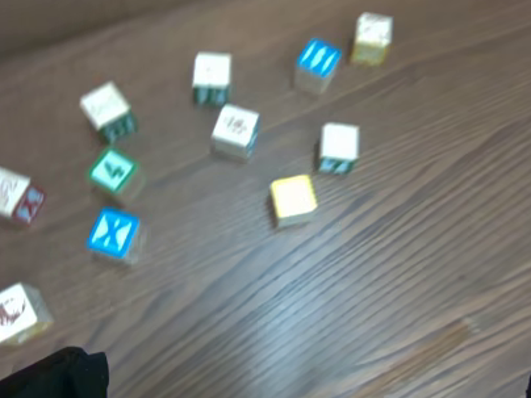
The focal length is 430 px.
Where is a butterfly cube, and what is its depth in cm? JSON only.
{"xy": [105, 105], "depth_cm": 34.6}
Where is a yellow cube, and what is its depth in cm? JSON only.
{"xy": [292, 189], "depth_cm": 34.2}
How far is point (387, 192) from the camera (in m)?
0.386
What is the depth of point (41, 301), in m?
0.318
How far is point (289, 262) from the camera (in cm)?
35.5
